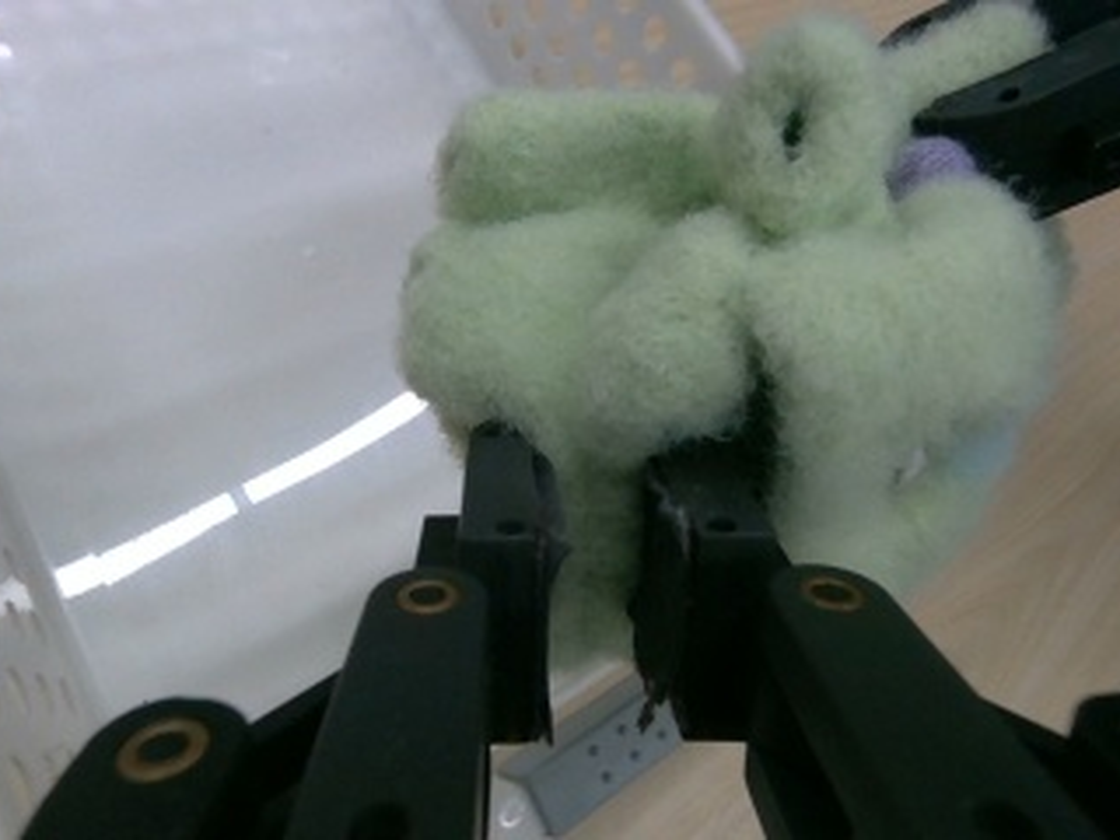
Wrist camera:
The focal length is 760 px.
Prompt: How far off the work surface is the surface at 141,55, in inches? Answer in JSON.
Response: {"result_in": 0.0}

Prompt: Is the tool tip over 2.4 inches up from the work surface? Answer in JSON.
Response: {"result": true}

